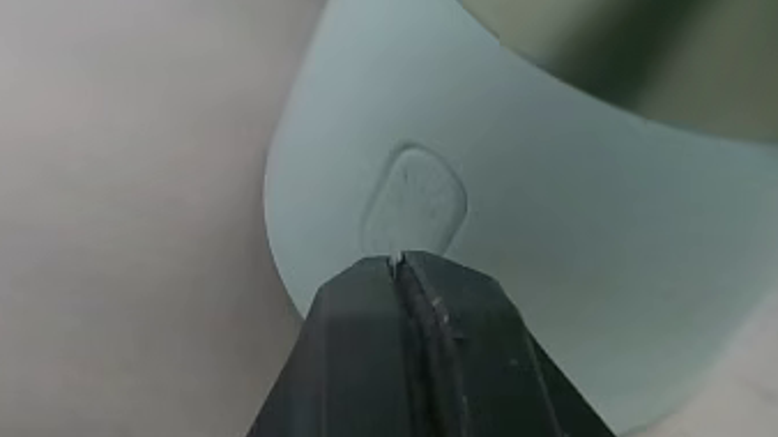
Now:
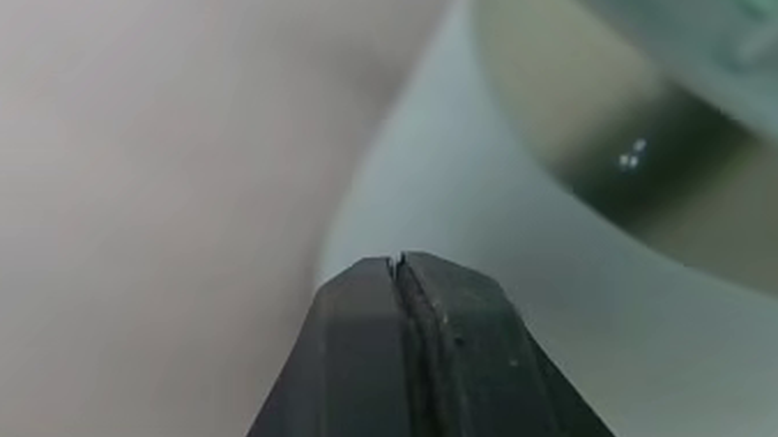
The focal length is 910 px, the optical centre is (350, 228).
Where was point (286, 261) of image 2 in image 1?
[221, 168]
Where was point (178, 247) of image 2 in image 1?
[104, 159]
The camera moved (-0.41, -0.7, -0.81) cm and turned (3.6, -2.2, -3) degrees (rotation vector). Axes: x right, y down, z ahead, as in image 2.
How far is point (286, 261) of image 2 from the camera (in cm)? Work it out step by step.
In image 1: (221, 168)
Lens distortion: small
Without the rotation = (221, 168) rotated by (-3.6, 2.2, 3) degrees = (259, 220)
Parallax in y = 220 - 261 = -41 px
Pixels from centre = 220 - 228 = -8 px
Depth = (focal length * move down - pixels from centre * move ahead) / parallax = (910 * (-0.7) - (-8) * (-0.81)) / (-41) = (-637 - 6.48) / (-41) = -643.48 / (-41) = 15.7 cm
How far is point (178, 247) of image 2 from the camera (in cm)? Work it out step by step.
In image 1: (104, 159)
Lens distortion: small
Without the rotation = (104, 159) rotated by (-3.6, 2.2, 3) degrees = (144, 205)
Parallax in y = 205 - 247 = -42 px
Pixels from centre = 205 - 228 = -23 px
Depth = (focal length * move down - pixels from centre * move ahead) / parallax = (910 * (-0.7) - (-23) * (-0.81)) / (-42) = (-637 - 18.63) / (-42) = -655.63 / (-42) = 15.6 cm
